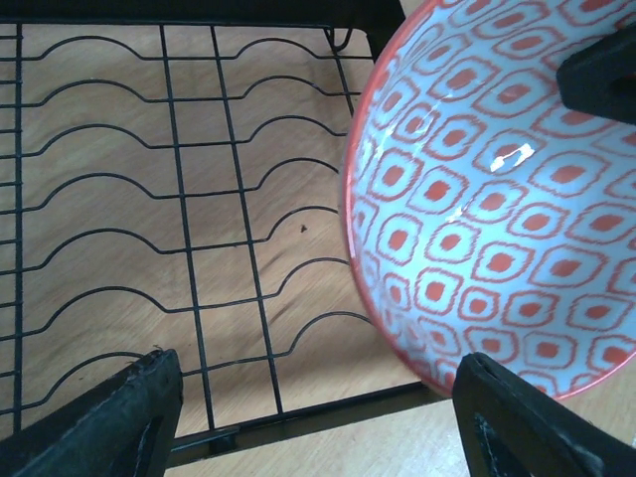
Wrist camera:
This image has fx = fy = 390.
* **depth of the bowl at pixel <496, 199>:** 15 centimeters
* **measured depth of the point at <151, 28>:** 30 centimeters
* **Distance (the bowl at pixel <496, 199>, the point at <515, 352>):** 6 centimeters
* **closest between the point at <30, 308> and the point at <81, 134>:** the point at <30, 308>
* **nearer item, the point at <385, 426> vs the point at <381, 290>:** the point at <381, 290>
